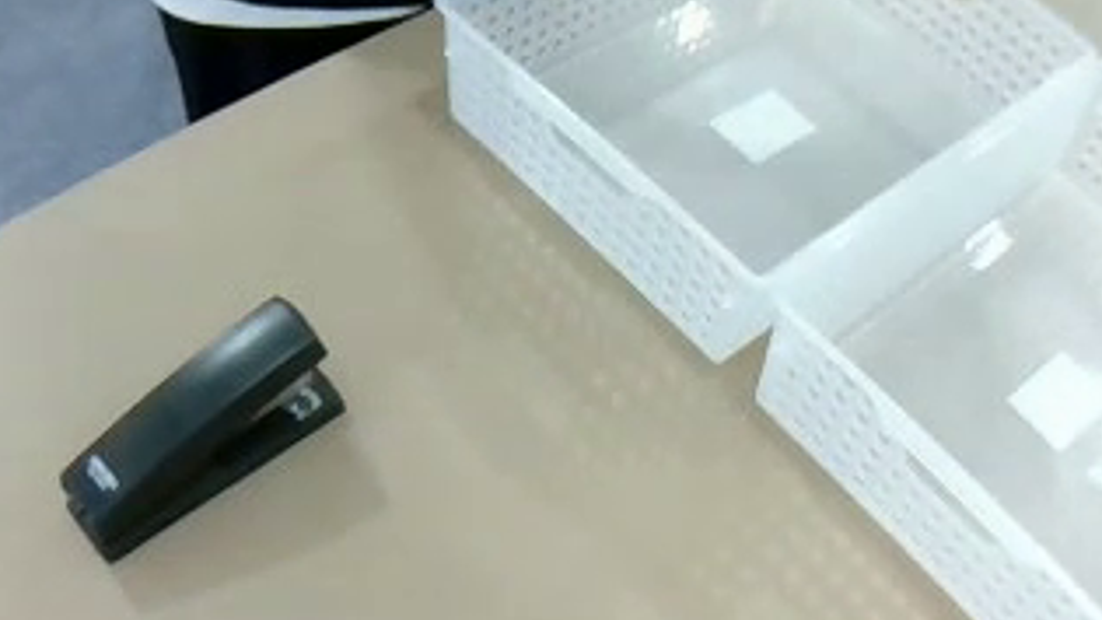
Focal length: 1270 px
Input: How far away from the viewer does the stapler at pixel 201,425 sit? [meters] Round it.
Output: 0.47 m or so.
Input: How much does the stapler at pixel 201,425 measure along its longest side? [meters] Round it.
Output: Estimated 0.11 m.
